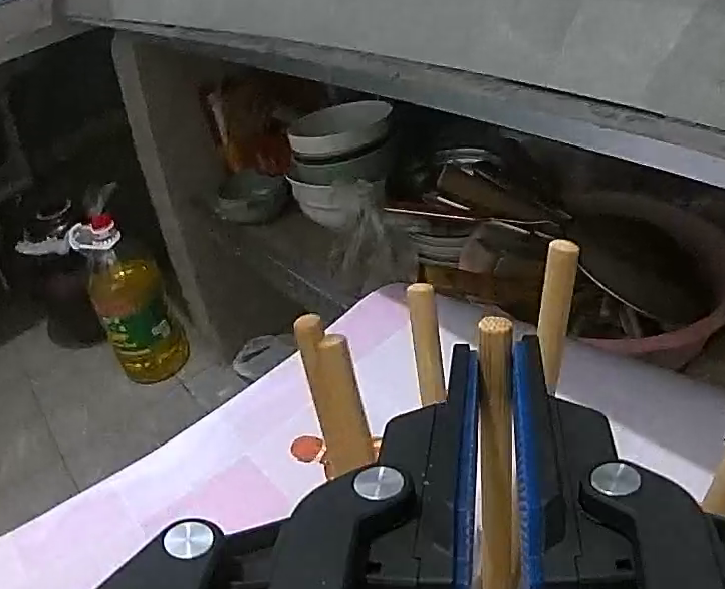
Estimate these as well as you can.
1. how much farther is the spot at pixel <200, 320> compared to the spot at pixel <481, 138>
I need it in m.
About 0.379 m
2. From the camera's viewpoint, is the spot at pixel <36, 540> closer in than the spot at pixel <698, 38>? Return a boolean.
False
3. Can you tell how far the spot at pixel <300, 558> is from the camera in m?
About 0.071 m
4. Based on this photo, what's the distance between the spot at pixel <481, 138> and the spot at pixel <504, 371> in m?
About 0.783 m
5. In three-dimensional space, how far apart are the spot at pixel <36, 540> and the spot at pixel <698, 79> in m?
About 0.483 m
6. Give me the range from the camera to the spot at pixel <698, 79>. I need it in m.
About 0.202 m
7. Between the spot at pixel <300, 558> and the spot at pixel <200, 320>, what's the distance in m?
About 1.202 m
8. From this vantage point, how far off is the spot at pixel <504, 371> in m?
About 0.117 m
